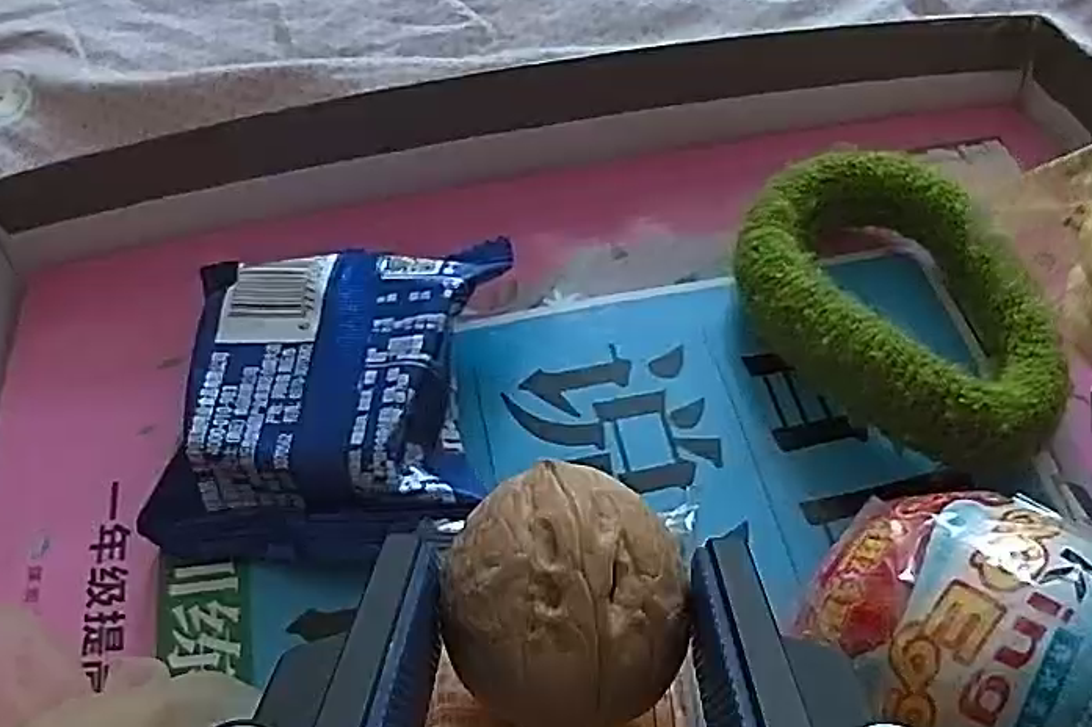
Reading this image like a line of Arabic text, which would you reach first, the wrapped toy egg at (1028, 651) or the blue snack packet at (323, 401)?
The wrapped toy egg
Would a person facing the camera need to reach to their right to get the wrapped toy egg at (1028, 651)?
No
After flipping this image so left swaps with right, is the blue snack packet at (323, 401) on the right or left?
Right
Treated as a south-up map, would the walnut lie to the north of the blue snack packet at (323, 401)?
Yes
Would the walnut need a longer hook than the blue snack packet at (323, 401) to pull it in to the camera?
No
